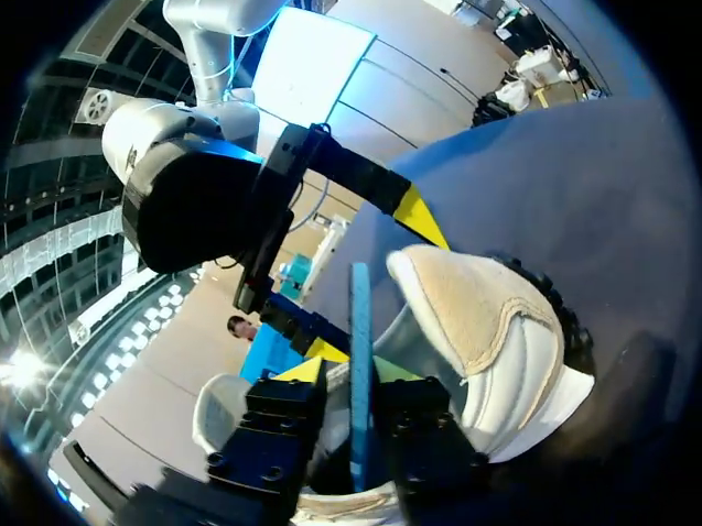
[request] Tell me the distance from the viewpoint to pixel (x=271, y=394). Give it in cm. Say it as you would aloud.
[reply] Seven centimetres.
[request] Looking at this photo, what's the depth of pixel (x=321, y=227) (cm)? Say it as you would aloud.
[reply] Two hundred centimetres.
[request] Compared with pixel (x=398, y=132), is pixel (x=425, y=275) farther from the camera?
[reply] No.
